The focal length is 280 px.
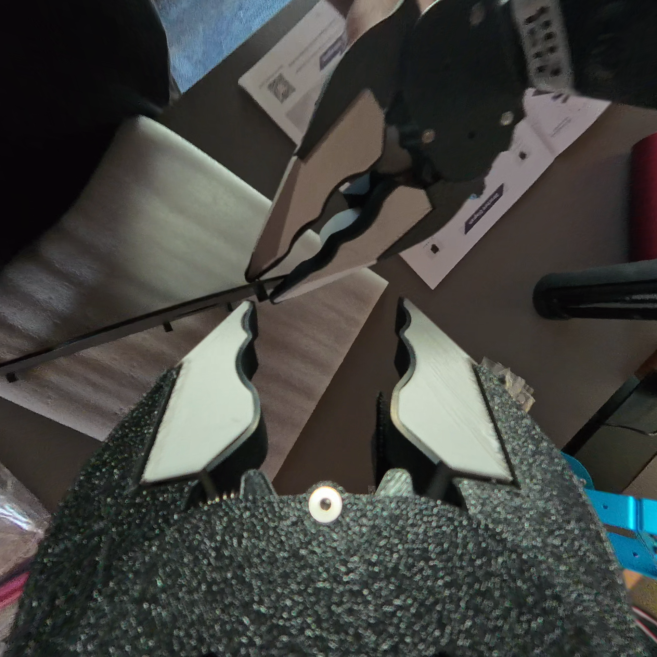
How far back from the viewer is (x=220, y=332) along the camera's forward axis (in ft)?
0.35

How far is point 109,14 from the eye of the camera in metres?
0.19

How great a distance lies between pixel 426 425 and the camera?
7.1cm

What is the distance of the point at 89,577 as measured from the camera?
46 millimetres

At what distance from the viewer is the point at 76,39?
0.18 meters

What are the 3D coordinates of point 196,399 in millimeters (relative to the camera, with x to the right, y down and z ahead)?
(-37, 20, 78)

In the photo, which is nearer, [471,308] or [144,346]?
[144,346]

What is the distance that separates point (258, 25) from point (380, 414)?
1.79 metres

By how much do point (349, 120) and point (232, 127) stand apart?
20.9cm

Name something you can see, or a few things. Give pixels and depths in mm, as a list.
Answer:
- black bar (604, 295): 259 mm
- paper leaflet (291, 78): 273 mm
- red cylinder (645, 199): 313 mm
- strip (124, 334): 196 mm

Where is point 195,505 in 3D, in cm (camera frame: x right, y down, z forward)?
(-2.8, 3.7, 5.8)

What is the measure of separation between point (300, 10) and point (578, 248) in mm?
398

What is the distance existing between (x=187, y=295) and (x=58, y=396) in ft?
0.49

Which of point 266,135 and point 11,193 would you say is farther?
point 266,135

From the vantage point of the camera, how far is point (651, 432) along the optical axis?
1.209 feet

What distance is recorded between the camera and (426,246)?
305 millimetres

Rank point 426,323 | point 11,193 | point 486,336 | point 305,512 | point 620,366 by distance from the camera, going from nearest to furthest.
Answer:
point 305,512, point 426,323, point 11,193, point 486,336, point 620,366

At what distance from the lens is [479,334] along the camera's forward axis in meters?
0.32
